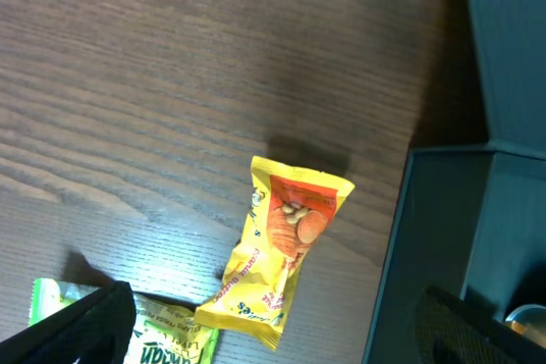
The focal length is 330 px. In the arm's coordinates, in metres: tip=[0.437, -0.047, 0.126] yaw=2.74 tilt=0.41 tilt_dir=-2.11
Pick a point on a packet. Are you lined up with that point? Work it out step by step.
Packet: pixel (301, 194)
Going straight down, the gripper lands at: (259, 231)
Gap right in the picture ≈ 0.023 m
Gap up in the picture ≈ 0.023 m
Picture right, in the arm's axes = (cos(yaw), sin(yaw)) = (cos(2.74), sin(2.74)) = (-0.920, 0.391)
Picture up, in the arm's axes = (-sin(yaw), cos(yaw)) = (-0.391, -0.920)
Move = gap right · picture right + gap up · picture up = 0.023 · (-0.920, 0.391) + 0.023 · (-0.391, -0.920) = (-0.030, -0.012) m
New position = tip + move = (0.437, -0.047) + (-0.030, -0.012) = (0.407, -0.059) m
Length of the move = √((-0.030)² + (-0.012)²) = 0.032 m
Lined up (within 0.02 m)? 0.032 ≥ 0.02, so no
